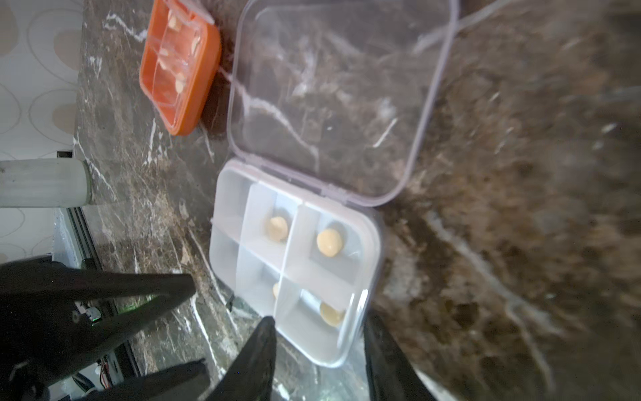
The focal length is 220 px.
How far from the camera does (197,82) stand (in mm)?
129

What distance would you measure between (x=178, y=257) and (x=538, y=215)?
0.227 metres

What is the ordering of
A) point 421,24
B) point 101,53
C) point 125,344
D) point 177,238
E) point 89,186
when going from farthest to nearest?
point 89,186, point 125,344, point 101,53, point 177,238, point 421,24

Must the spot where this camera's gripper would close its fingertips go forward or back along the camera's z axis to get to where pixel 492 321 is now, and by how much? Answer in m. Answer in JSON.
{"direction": "back", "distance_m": 0.021}

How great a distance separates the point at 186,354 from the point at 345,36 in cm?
25.3

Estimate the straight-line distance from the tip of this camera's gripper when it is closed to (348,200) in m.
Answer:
0.052

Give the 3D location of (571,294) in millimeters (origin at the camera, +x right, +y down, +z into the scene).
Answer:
(72, 25, 64)

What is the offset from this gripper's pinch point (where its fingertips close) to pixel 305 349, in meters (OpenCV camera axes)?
(-0.007, 0.010, 0.002)

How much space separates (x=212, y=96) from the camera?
146 mm

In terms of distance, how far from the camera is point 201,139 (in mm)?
157

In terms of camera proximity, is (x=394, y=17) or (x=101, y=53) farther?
(x=101, y=53)

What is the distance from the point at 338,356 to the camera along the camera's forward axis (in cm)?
9.3

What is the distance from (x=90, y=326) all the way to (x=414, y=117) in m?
0.198

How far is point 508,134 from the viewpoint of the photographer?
0.068 metres

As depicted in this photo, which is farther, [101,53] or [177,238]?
[101,53]

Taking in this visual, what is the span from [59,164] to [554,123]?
475 mm

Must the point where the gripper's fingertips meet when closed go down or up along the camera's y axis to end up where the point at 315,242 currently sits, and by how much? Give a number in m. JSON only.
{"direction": "up", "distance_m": 0.032}

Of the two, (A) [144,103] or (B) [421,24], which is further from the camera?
(A) [144,103]

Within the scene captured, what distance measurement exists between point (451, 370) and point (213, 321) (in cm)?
15.7

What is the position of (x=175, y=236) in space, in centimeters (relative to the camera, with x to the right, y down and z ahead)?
(-12.2, 3.0, 19.0)

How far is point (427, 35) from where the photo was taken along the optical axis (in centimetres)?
7.8

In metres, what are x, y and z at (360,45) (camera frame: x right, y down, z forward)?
(0.017, -0.058, 0.090)

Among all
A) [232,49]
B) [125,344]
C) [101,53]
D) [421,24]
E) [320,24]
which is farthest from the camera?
[125,344]

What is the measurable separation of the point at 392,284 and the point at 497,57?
0.080 m

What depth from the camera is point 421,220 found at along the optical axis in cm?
8.4

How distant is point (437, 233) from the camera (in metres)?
0.081

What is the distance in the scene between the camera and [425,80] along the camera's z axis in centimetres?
7.9
